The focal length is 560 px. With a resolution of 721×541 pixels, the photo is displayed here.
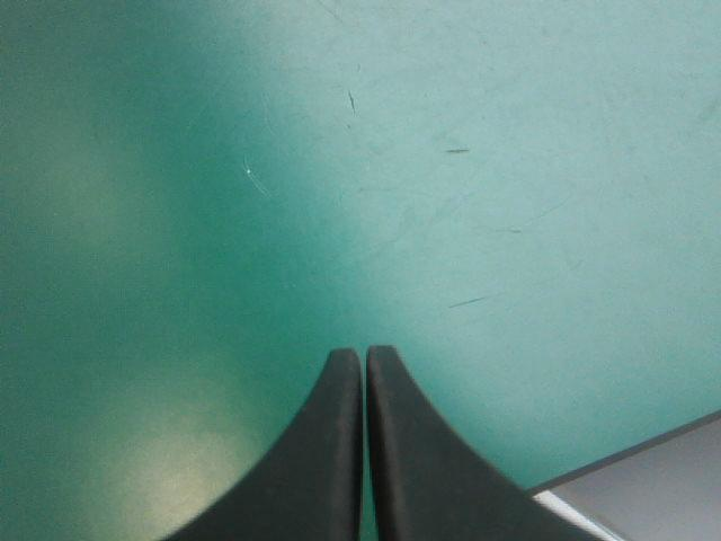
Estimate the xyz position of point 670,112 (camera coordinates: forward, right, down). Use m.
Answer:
(0.232, 0.130, -0.054)

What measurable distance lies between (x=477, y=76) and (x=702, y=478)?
17.7cm

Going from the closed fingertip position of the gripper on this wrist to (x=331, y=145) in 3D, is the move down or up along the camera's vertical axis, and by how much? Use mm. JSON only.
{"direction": "up", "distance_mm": 74}

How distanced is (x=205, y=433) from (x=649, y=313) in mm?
177

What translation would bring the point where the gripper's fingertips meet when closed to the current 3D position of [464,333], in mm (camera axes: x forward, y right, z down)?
(98, 41, 4)

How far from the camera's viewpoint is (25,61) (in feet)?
0.871

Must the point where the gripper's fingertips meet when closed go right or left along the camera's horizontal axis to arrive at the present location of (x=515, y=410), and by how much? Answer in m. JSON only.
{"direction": "right", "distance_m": 0.058}

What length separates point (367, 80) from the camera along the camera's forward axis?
9.75 inches

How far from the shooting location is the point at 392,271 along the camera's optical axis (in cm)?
22.6

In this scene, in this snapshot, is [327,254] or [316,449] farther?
[327,254]

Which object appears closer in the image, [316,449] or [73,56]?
[316,449]

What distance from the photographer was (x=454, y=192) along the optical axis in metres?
0.232

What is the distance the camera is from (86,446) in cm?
22.1

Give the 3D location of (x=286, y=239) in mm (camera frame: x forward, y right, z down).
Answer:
(233, -29, -1)

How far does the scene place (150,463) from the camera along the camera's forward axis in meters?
0.217

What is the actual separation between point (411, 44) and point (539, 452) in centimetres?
17.7

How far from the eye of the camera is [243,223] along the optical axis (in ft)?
0.776

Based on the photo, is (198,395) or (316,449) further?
(198,395)

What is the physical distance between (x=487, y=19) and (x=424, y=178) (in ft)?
0.261

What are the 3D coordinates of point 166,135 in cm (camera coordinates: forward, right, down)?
(25.0, -8.5, -4.8)

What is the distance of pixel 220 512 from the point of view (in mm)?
64

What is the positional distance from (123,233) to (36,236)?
0.039 m

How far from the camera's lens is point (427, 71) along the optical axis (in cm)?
24.6

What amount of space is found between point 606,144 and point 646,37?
53 millimetres

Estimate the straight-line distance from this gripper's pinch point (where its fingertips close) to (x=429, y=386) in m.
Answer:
0.101
